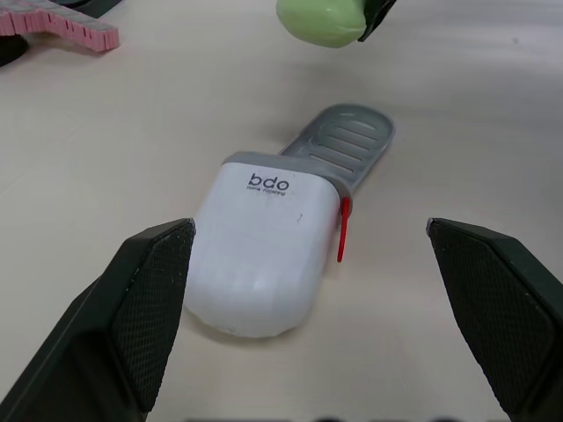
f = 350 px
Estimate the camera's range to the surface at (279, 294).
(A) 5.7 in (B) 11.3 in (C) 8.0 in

A

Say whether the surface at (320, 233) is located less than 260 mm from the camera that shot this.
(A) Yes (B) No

A

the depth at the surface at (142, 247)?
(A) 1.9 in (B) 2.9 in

B

